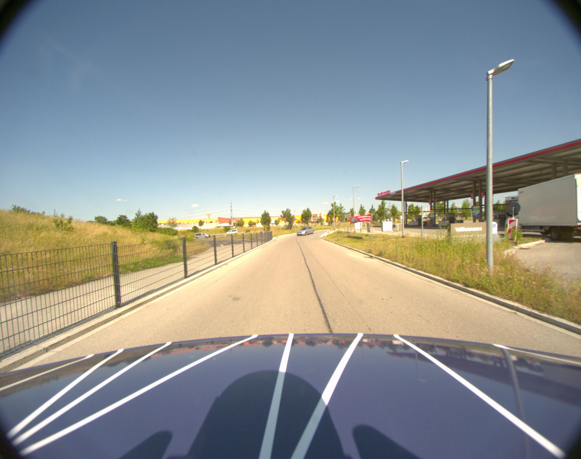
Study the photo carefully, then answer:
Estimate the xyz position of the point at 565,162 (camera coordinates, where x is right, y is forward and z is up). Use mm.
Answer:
(22210, 16536, 5579)

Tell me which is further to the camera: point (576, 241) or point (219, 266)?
point (576, 241)

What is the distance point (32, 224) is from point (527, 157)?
3839 cm

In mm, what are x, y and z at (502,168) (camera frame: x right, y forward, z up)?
(19196, 18609, 5735)

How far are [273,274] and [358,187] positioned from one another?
1717cm

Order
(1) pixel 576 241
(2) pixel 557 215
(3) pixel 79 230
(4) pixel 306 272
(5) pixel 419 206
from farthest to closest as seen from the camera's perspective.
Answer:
(5) pixel 419 206 > (3) pixel 79 230 > (1) pixel 576 241 > (2) pixel 557 215 > (4) pixel 306 272

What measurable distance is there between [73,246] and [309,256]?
49.0ft

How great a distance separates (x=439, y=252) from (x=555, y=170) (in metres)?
19.9

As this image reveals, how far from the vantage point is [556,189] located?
10.2 m

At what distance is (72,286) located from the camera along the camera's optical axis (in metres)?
7.39

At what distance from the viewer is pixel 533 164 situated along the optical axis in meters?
17.3

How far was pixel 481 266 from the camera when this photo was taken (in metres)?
6.11

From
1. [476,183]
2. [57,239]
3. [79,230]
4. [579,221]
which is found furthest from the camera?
[476,183]

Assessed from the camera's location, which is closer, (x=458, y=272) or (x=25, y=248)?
(x=458, y=272)

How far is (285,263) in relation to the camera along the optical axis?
33.4 ft

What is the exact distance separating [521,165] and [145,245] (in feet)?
112

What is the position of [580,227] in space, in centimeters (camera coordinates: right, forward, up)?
(1278, 903, 17)

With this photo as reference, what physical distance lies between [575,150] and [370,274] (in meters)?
19.4

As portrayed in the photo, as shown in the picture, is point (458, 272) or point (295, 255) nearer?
point (458, 272)

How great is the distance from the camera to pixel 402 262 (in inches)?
320

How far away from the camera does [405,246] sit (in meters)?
11.8

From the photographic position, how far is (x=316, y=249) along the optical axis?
1598 cm

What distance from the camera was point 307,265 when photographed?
9.36 meters
